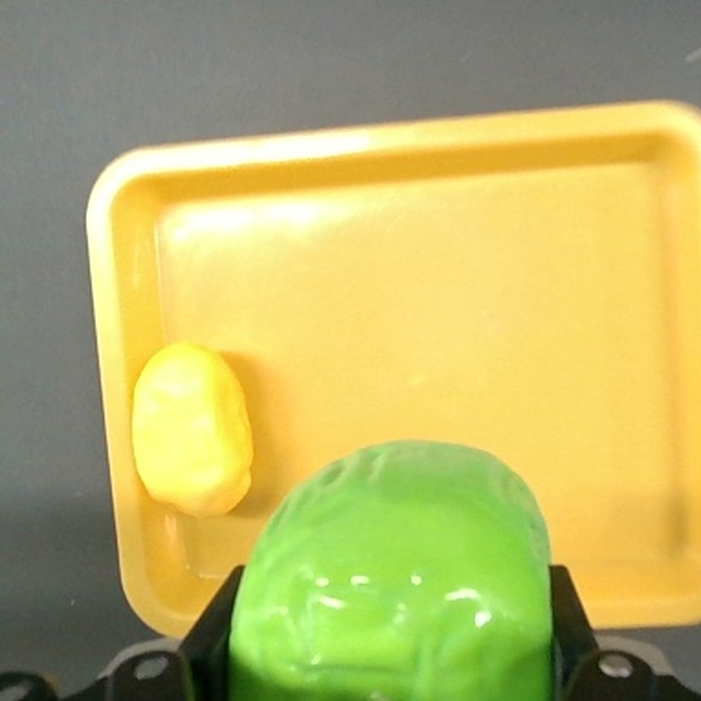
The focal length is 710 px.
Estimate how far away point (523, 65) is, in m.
0.38
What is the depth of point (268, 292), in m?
0.40
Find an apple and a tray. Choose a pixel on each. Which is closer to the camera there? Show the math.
Apple: at (393, 623), depth ≈ 12.9 cm
Tray: at (650, 283), depth ≈ 38.2 cm
Depths: 12.9 < 38.2
Closer: apple
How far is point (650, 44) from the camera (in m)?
0.38
